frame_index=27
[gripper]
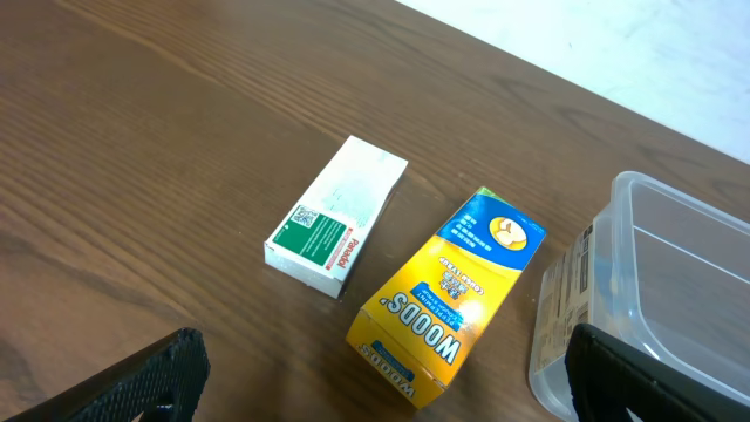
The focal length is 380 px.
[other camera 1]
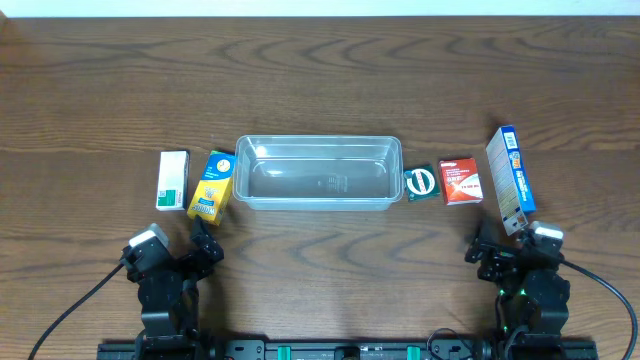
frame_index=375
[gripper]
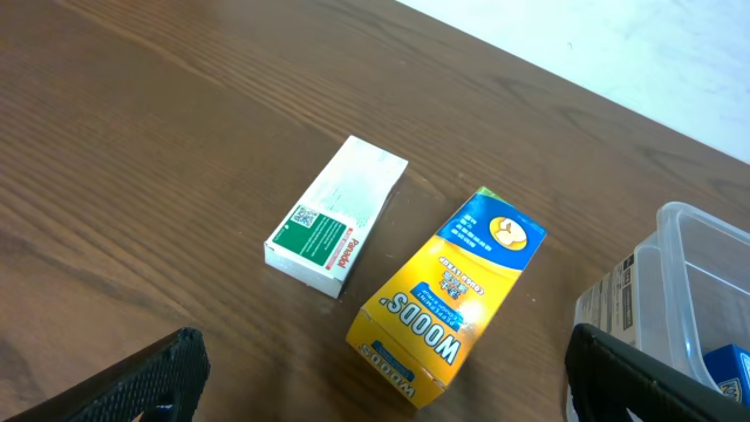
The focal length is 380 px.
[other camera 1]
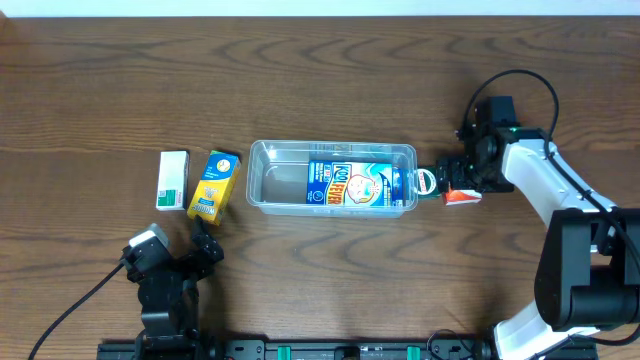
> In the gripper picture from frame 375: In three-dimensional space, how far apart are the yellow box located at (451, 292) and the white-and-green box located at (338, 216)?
8.6 centimetres
